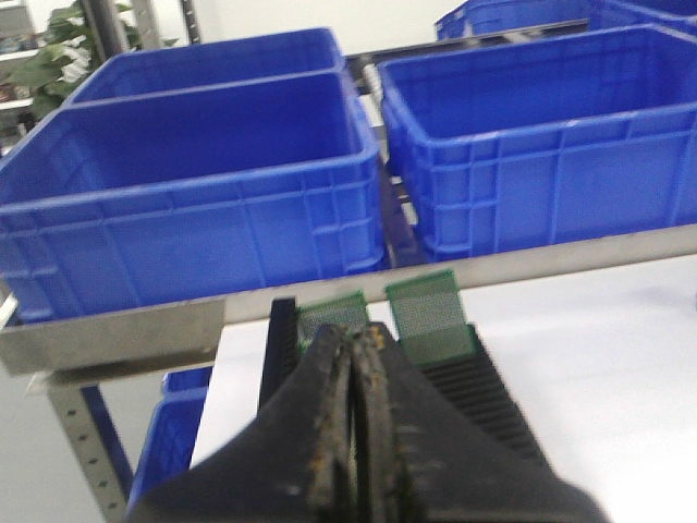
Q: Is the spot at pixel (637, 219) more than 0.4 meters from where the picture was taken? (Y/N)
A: Y
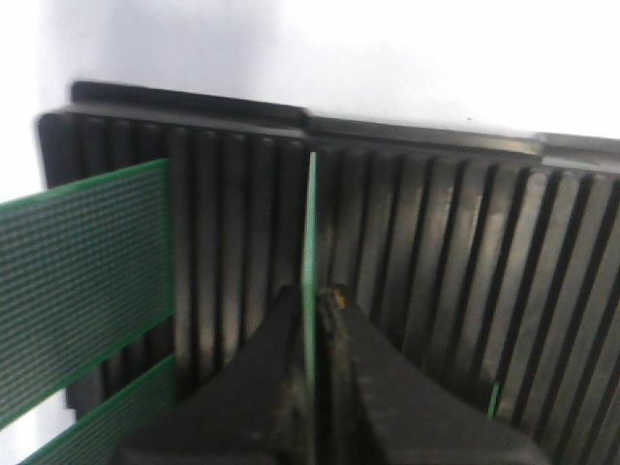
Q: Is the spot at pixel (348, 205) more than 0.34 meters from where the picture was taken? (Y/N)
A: N
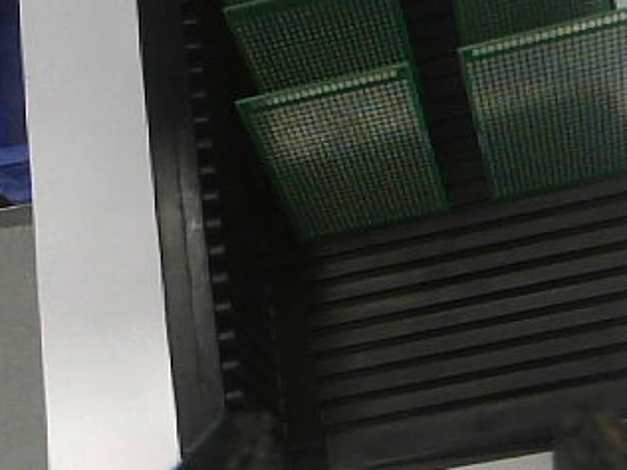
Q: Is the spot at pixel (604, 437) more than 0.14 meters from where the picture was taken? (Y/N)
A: N
